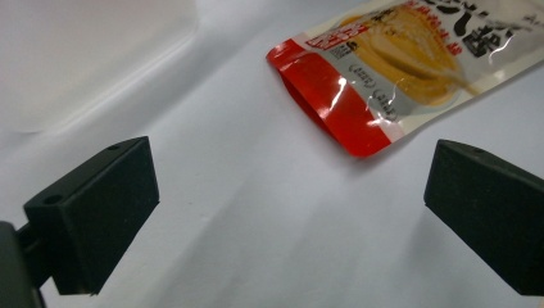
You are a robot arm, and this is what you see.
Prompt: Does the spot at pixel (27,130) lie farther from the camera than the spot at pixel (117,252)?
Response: Yes

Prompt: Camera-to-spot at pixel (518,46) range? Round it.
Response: 0.15 meters

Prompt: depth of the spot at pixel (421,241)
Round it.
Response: 0.12 meters

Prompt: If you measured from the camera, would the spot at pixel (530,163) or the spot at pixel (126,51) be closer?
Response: The spot at pixel (530,163)

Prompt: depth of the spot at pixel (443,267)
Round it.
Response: 0.11 meters

